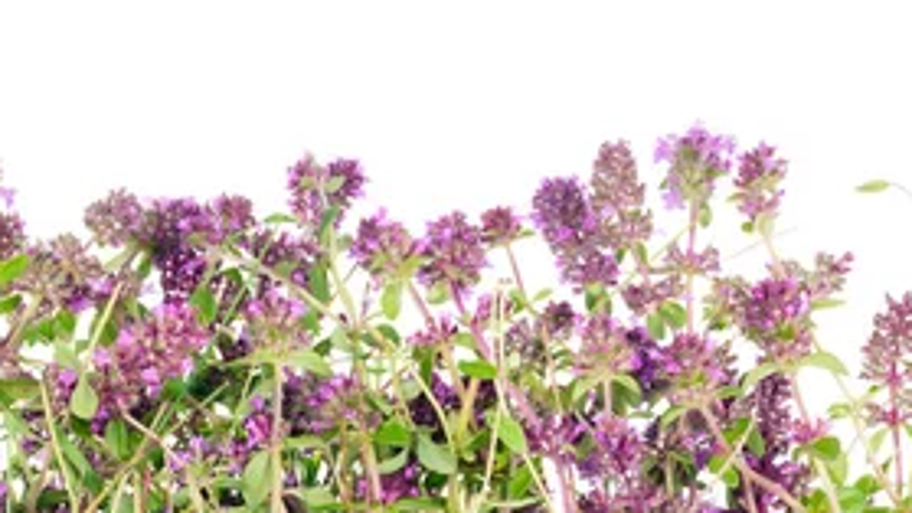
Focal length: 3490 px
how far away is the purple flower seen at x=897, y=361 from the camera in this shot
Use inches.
That's 27.3 inches.

